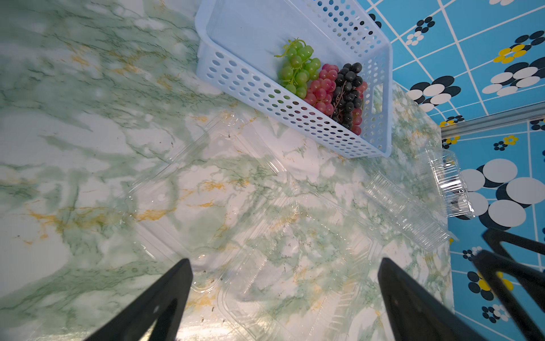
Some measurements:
(1) Could you estimate how far the open container at pixel (224,188) is from the fingertips of the gripper (metres)?
Solution: 0.177
